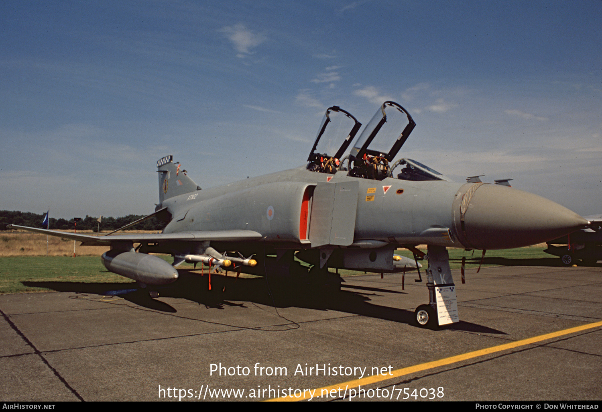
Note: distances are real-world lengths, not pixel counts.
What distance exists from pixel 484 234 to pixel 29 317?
25.8 feet

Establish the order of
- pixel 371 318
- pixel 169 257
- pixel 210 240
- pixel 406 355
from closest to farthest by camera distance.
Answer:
pixel 406 355 < pixel 371 318 < pixel 210 240 < pixel 169 257

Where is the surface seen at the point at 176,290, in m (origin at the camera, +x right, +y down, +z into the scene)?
(-3.65, 2.47, 11.74)

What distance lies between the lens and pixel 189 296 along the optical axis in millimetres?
10289

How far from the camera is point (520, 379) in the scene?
4.10 m

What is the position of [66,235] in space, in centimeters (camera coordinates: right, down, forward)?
(-568, 73, 970)

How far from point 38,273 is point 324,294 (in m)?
11.2

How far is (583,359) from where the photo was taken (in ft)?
15.7

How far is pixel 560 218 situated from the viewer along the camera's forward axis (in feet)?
17.0

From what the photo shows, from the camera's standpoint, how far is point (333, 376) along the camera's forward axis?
13.9 feet

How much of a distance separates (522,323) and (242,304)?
5608 mm

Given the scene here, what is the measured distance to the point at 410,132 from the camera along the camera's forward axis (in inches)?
327

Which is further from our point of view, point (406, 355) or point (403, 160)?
point (403, 160)

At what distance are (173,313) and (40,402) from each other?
14.5 feet

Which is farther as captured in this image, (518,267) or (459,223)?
(518,267)

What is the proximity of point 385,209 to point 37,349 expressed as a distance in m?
5.50

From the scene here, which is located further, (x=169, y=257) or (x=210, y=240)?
(x=169, y=257)

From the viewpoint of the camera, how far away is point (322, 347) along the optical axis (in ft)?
17.7

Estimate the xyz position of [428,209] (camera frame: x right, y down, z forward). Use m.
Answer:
(2.01, 0.05, 6.29)

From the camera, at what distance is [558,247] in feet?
75.3

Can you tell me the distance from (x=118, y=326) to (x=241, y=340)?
91.9 inches

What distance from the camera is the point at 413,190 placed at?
6.72m

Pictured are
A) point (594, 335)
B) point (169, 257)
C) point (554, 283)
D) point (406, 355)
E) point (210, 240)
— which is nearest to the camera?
point (406, 355)
